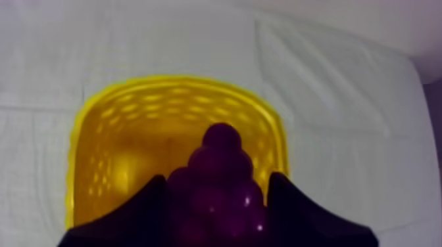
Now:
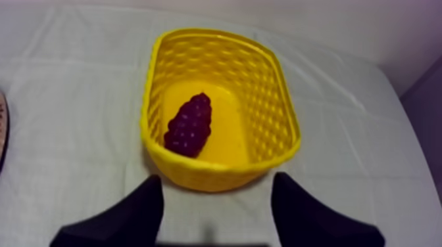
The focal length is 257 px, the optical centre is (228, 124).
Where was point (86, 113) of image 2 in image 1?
[27, 180]
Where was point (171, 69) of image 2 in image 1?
[120, 123]
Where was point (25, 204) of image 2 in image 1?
out of view
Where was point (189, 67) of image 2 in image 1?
[149, 114]
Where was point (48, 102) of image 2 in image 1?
out of view
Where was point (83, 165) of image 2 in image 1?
out of view
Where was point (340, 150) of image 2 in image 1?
[348, 202]
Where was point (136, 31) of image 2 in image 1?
[84, 29]
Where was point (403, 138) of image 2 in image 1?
[422, 166]
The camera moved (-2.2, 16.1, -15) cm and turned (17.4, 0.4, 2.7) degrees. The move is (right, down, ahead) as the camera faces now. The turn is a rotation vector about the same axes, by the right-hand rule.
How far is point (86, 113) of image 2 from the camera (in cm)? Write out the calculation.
In image 1: (27, 180)
Lens distortion: too large to triangulate
Depth: about 34.7 cm
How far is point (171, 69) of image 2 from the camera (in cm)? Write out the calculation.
In image 1: (120, 123)
Lens distortion: too large to triangulate
Depth: about 38.2 cm
